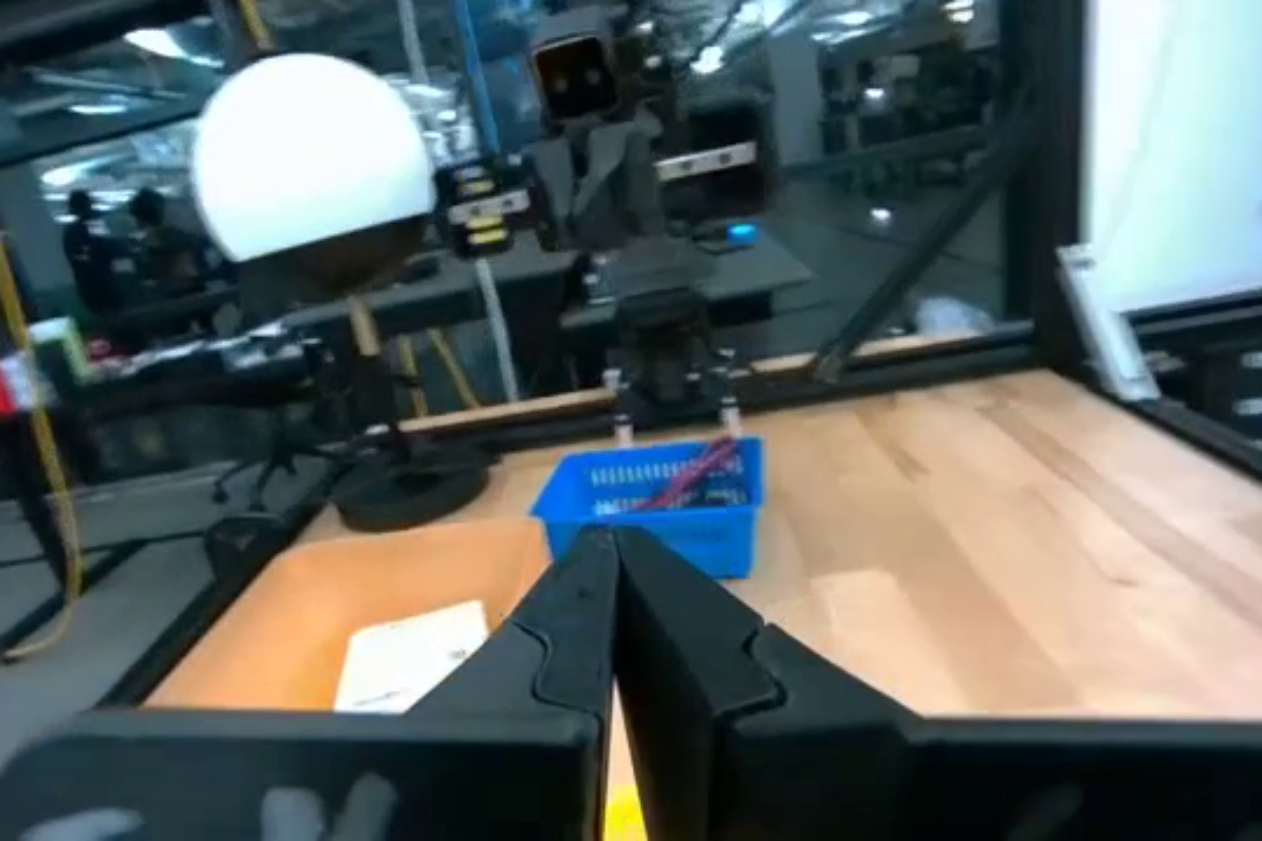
Grasp planning: width of the white globe? I need it in centimeters. Reply in plain English.
Answer: 18.4 cm, roughly.
Checking: how far is the white globe from my camera right now? I need it in centimeters. Reply in plain English.
Answer: 59.2 cm, roughly.
please estimate depth for the blue bin
I need it in centimeters. Reply in plain English.
Answer: Close to 59.0 cm.
